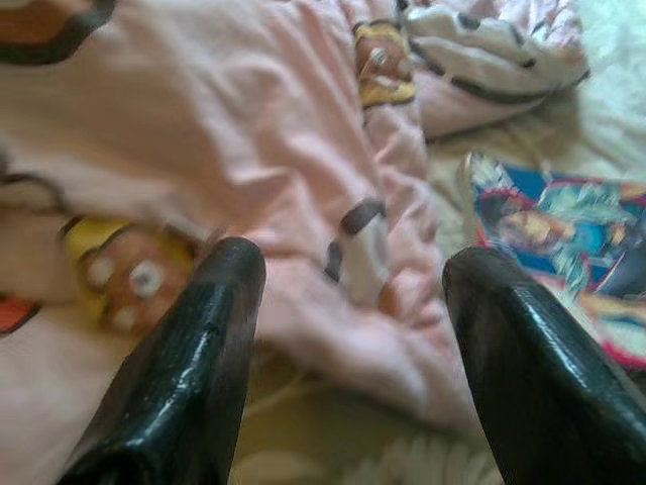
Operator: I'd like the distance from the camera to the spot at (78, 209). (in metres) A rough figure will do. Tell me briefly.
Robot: The spot at (78, 209) sits 0.18 metres from the camera.
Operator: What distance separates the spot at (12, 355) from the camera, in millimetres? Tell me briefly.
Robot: Looking through the camera, the spot at (12, 355) is about 169 millimetres away.
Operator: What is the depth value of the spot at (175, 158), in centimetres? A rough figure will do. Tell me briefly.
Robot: The depth of the spot at (175, 158) is 20 centimetres.
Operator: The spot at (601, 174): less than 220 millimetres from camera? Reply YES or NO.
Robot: NO.
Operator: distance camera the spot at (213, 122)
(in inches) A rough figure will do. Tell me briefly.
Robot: The spot at (213, 122) has a depth from the camera of 8 inches.
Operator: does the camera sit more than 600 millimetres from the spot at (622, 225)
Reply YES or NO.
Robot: NO.
